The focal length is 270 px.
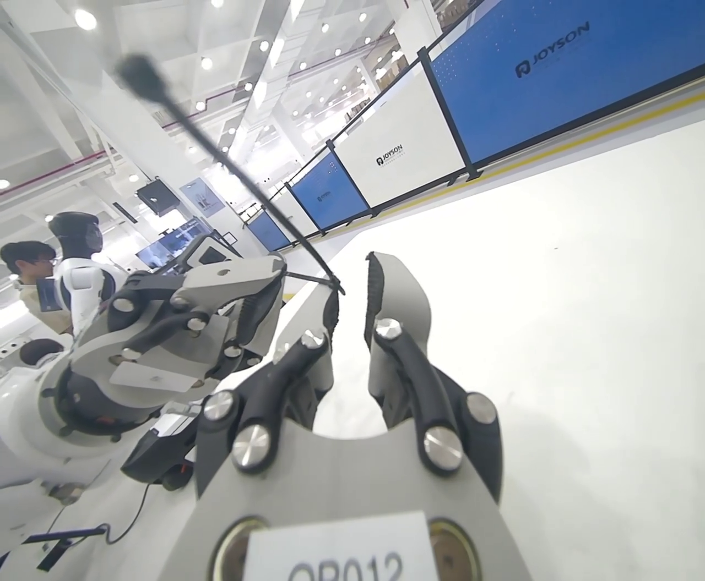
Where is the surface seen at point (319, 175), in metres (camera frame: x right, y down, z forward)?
(-0.474, -1.305, 3.187)

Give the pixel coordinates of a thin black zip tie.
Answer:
(220, 160)

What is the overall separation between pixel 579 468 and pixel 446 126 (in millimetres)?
2517

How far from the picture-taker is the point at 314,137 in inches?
287.88

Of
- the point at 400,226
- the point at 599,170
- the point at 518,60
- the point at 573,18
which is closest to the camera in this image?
the point at 599,170

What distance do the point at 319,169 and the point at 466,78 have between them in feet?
5.92

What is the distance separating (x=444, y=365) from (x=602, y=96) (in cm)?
238.6

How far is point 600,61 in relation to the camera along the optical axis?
59.41 inches

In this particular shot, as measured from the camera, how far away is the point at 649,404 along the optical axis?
141 millimetres

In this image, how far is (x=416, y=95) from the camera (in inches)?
81.75

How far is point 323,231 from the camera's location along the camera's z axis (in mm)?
4018

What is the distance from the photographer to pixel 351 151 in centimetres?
273.0

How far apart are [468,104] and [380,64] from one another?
7.37m

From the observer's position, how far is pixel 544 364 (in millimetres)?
189

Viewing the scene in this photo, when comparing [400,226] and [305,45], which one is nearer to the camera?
[400,226]

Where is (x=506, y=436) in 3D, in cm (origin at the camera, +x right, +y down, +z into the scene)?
(10.2, 10.8, 16.8)

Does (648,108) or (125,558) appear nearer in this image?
(125,558)

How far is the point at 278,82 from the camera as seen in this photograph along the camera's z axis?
6687 mm

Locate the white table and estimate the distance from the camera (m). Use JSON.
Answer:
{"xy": [551, 275], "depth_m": 0.248}
